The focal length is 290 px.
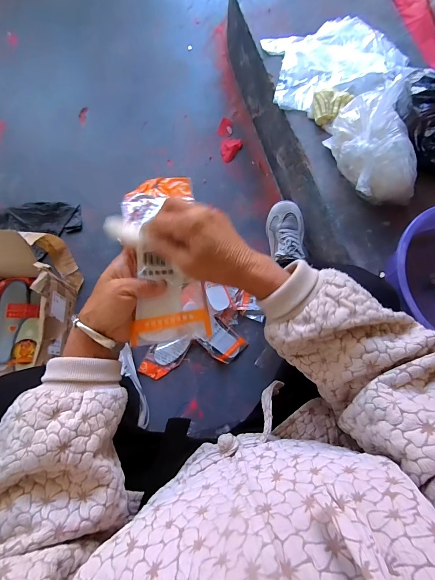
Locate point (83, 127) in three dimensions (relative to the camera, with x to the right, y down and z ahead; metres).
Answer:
(-0.394, -0.477, 0.860)

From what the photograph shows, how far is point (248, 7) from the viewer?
772 millimetres

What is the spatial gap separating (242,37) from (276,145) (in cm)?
31.1

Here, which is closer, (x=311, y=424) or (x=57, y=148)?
(x=311, y=424)

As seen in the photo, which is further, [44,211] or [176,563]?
[44,211]

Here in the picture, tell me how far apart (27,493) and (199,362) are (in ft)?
1.668

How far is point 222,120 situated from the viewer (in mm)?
891

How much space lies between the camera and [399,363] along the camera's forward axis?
0.263 metres

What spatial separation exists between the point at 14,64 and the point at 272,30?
79.2 centimetres

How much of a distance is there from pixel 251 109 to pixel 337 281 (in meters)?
0.788

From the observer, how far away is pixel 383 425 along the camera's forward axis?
23.4 cm

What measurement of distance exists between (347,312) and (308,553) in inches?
6.84

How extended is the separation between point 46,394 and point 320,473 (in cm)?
23.3

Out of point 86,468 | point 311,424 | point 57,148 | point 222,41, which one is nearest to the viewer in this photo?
point 86,468

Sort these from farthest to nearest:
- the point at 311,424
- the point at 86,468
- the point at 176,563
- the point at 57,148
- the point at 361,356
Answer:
the point at 57,148 → the point at 311,424 → the point at 361,356 → the point at 86,468 → the point at 176,563

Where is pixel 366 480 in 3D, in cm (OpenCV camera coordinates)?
(10.0, 12.8, 19.7)

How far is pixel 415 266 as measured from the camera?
0.593 m

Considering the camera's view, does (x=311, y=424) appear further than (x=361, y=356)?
Yes

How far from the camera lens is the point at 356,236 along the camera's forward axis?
65.0 centimetres

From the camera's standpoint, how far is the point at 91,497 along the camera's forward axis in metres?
0.246

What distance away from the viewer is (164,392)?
716 millimetres

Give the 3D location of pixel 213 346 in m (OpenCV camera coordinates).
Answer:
(-0.011, 0.140, 0.733)

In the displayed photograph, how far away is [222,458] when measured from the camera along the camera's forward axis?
0.873 ft
